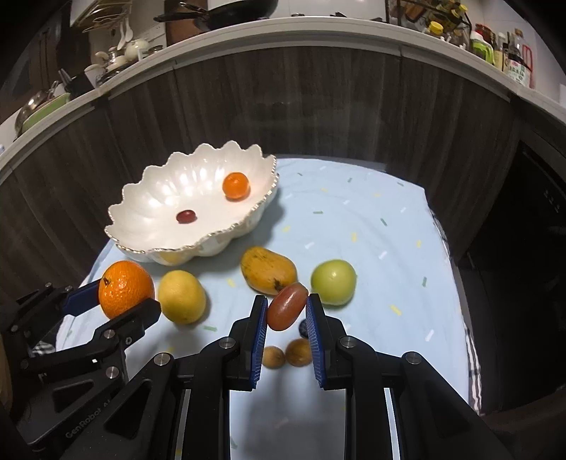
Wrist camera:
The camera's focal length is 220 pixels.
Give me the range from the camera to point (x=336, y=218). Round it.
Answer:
The estimated depth of point (x=336, y=218) from the camera is 12 inches.
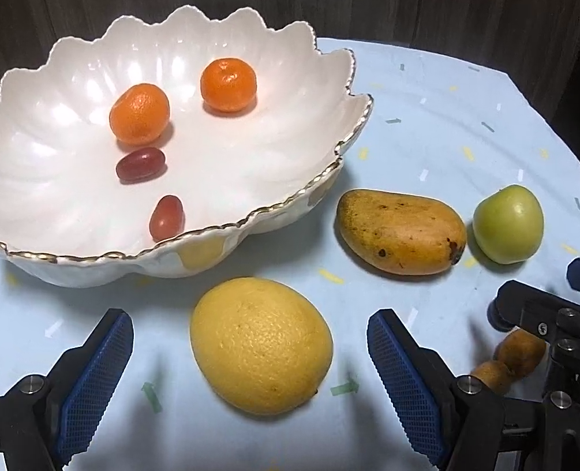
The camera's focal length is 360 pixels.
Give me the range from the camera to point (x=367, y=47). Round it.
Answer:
The estimated depth of point (x=367, y=47) from the camera is 15 inches.
